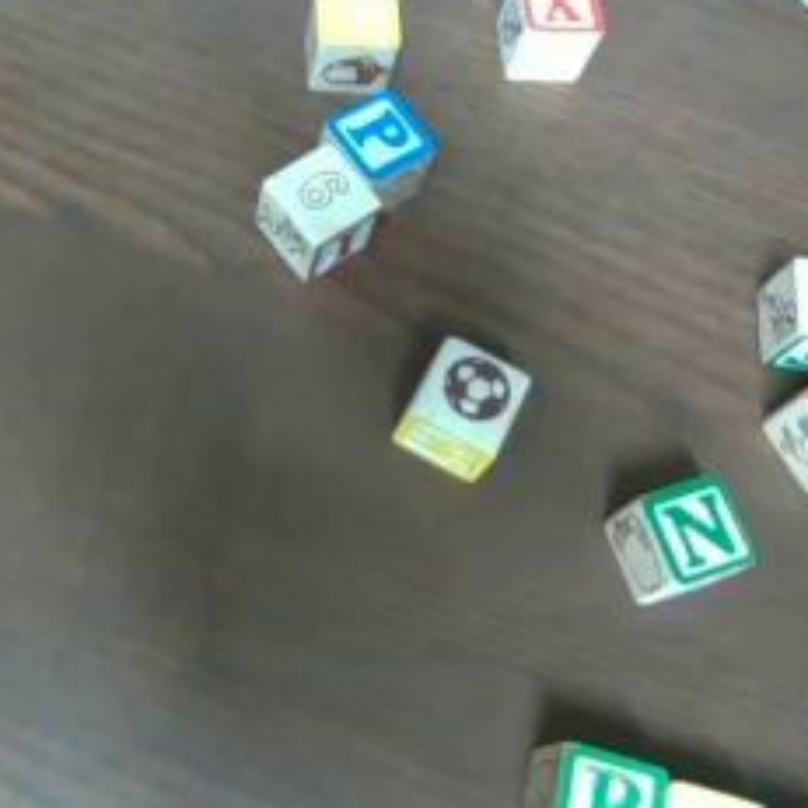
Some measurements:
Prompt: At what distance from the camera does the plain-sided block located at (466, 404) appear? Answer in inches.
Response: It's roughly 13.9 in from the lens.

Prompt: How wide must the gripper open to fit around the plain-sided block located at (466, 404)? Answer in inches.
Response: Somewhere near 1.1 in.

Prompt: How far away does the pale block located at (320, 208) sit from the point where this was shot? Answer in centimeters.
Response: The pale block located at (320, 208) sits about 38.1 cm away.

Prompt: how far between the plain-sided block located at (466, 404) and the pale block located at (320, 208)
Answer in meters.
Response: My estimate is 0.081 m.

